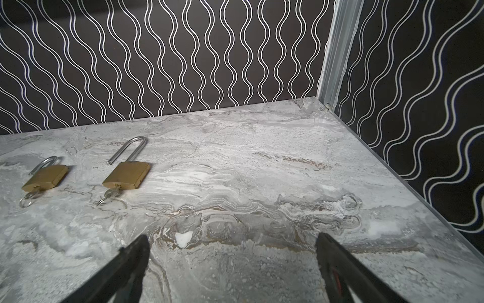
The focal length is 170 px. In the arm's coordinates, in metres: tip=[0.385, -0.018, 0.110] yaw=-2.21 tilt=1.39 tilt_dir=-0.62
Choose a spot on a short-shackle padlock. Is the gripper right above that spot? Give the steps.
Short-shackle padlock: pixel (46, 177)
Going straight down, the gripper lands at: (241, 300)
Offset right in the image ≈ -0.325 m
Offset up in the image ≈ 0.159 m
Image right, in the arm's axes = (cos(yaw), sin(yaw)) = (cos(-2.21), sin(-2.21)) = (-0.597, -0.803)
Image up, in the arm's axes = (-sin(yaw), cos(yaw)) = (0.803, -0.597)
Move = offset right × image right + offset up × image up = -0.325 × (-0.597, -0.803) + 0.159 × (0.803, -0.597) = (0.322, 0.166) m
New position = tip + move = (0.385, -0.018) + (0.322, 0.166) = (0.707, 0.148) m
Distance to move = √(0.322² + 0.166²) = 0.362 m
Lined up (within 0.02 m)? 0.362 ≥ 0.02, so no
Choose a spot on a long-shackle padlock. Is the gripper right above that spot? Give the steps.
Long-shackle padlock: pixel (127, 174)
Going straight down, the gripper lands at: (241, 300)
Offset right in the image ≈ -0.178 m
Offset up in the image ≈ 0.152 m
Image right, in the arm's axes = (cos(yaw), sin(yaw)) = (cos(-2.21), sin(-2.21)) = (-0.597, -0.803)
Image up, in the arm's axes = (-sin(yaw), cos(yaw)) = (0.803, -0.597)
Move = offset right × image right + offset up × image up = -0.178 × (-0.597, -0.803) + 0.152 × (0.803, -0.597) = (0.228, 0.052) m
New position = tip + move = (0.385, -0.018) + (0.228, 0.052) = (0.613, 0.034) m
Distance to move = √(0.228² + 0.052²) = 0.234 m
Lined up (within 0.02 m)? 0.234 ≥ 0.02, so no
